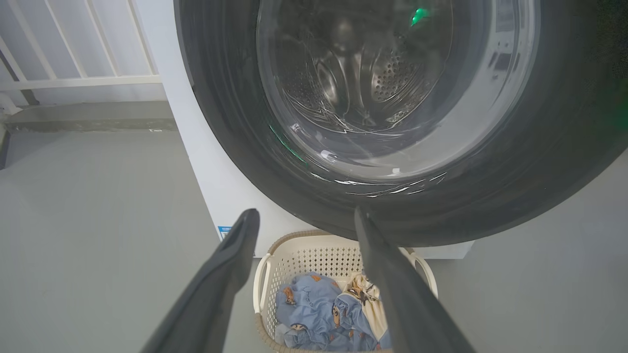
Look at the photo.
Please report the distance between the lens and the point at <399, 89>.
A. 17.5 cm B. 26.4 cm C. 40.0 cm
C.

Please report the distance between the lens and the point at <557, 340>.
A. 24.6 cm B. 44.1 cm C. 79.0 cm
B.

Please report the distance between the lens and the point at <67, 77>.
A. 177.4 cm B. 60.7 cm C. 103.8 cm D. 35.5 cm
C.

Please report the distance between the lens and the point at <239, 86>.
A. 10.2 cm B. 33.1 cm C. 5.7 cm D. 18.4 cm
B.

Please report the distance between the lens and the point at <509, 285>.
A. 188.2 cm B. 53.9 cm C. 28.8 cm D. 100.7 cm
B.

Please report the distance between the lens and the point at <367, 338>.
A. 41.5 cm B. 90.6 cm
A.

